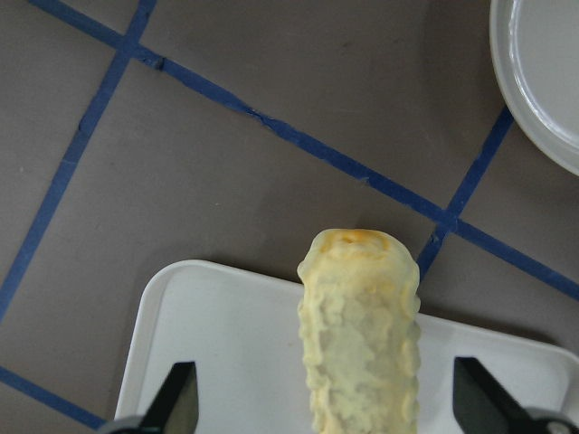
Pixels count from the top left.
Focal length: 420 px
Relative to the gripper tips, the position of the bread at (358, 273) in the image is higher.
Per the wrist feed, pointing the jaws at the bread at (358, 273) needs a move up.
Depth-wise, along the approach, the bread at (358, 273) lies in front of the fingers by 6.7 centimeters.
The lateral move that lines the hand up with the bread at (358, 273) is 2.4 centimeters right.
